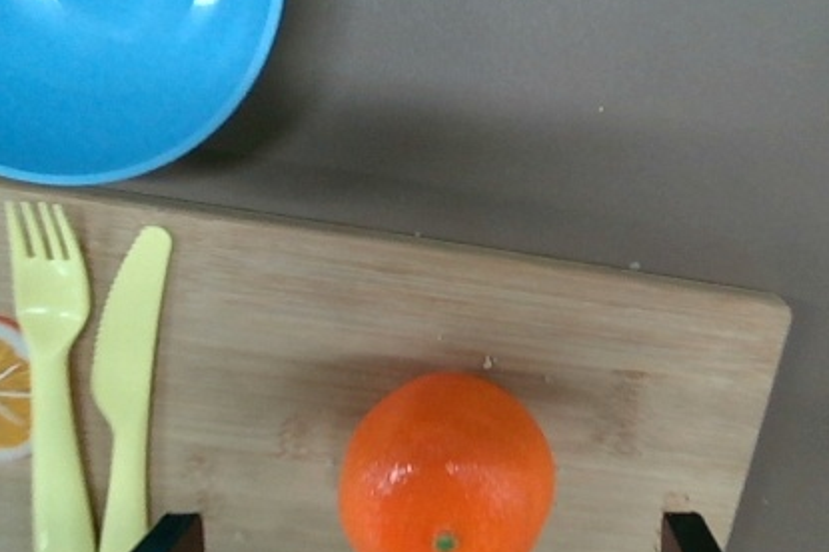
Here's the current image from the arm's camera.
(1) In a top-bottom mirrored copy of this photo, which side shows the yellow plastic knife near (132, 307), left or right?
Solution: left
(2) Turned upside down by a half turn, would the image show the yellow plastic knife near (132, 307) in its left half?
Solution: no
